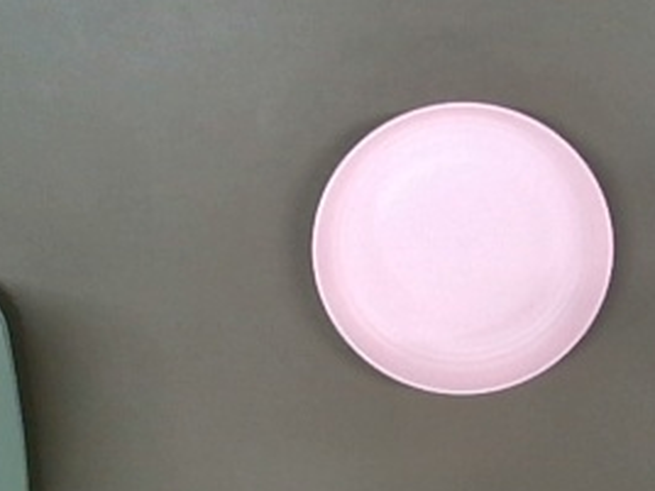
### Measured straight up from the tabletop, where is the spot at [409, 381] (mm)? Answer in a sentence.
Measured up from the tabletop, the spot at [409, 381] is at 18 mm.

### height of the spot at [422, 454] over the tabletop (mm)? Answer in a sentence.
Measured up from the tabletop, the spot at [422, 454] is at 0 mm.

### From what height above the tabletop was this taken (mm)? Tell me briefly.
The camera is 639 mm above the tabletop.

